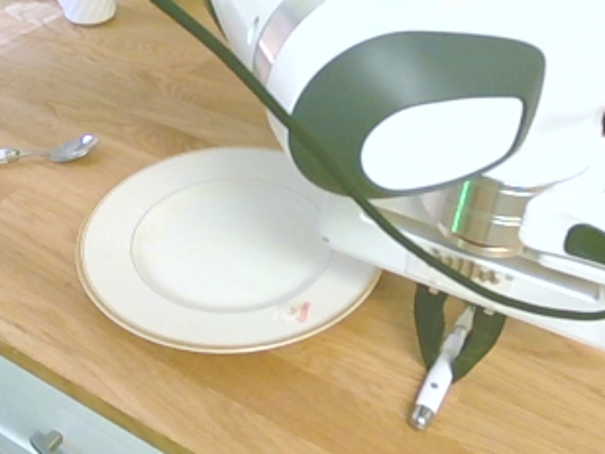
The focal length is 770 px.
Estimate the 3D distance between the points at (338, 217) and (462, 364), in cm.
14.0
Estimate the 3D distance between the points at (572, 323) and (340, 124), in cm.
22.8
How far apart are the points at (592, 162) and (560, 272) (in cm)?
7.5
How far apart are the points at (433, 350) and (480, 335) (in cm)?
4.3
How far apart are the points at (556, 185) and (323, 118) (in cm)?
14.1
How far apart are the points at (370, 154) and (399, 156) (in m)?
0.013
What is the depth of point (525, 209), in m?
0.378
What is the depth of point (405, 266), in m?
0.477
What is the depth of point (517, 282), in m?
0.441
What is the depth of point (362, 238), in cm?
48.0
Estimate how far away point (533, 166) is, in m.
0.362
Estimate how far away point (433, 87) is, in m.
0.286
